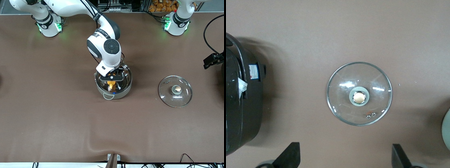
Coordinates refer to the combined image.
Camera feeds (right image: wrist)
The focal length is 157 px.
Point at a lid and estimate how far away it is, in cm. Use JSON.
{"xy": [359, 93], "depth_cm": 52.0}
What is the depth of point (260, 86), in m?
0.523
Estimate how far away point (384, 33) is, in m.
0.547
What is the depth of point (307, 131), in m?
0.612
